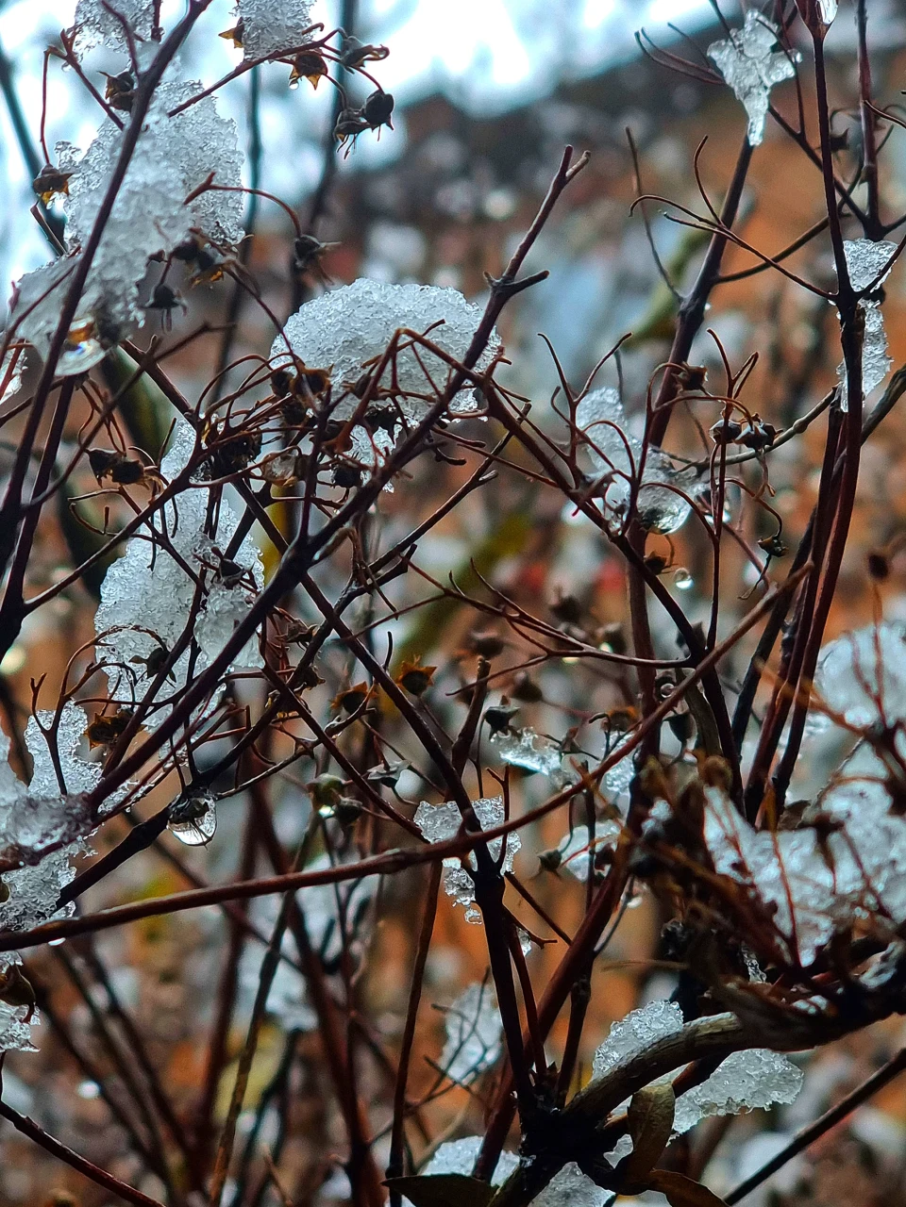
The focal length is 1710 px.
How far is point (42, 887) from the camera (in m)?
0.326
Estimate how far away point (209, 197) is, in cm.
34.3
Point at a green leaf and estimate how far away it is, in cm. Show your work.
Pixel: (649, 1129)
Endpoints: (634, 1181), (660, 1085)
Span in the image = √((660 - 634)² + (1181 - 1085)²) = 99 px
Physical span ≈ 1.8 cm
Distance = focal length × physical span / span in the image = 1710 × 1.8 / 99 = 31.1 cm
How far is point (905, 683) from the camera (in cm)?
28.8
